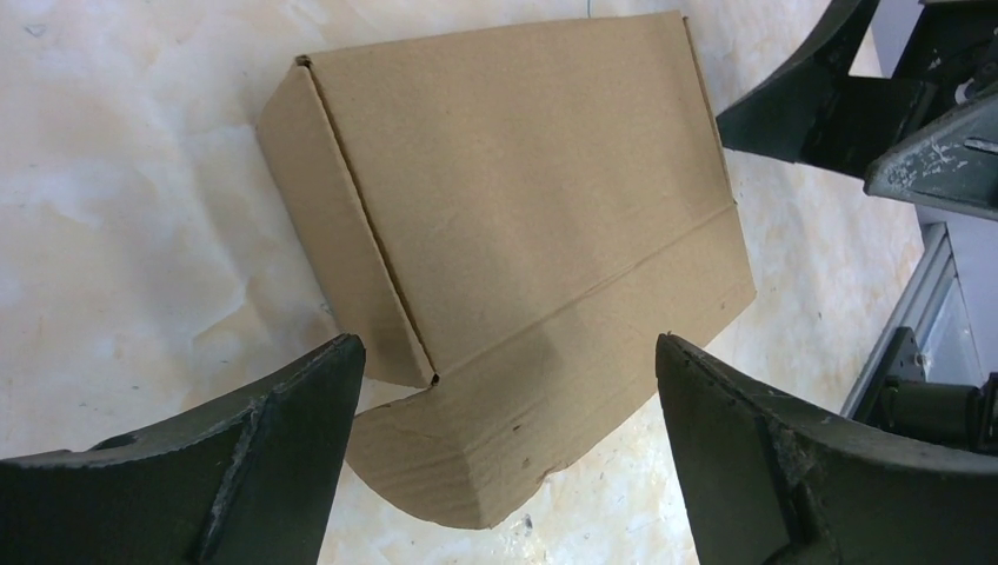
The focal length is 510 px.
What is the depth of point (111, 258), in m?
0.142
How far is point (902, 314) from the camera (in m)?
0.521
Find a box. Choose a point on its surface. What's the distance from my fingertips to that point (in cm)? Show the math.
Where the fingertips would meet: at (507, 348), depth ≈ 14.9 cm
Box: at (497, 161), depth ≈ 15.9 cm
Ahead = object depth − fingertip depth = 15.9 − 14.9 = 1.0 cm
Right of the fingertips ≈ -0.3 cm
Down from the fingertips ≈ -5.7 cm
Distance = √(ahead² + right² + down²) = √(1.0² + (-0.3)² + (-5.7)²) = 5.8 cm
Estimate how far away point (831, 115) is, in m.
0.277
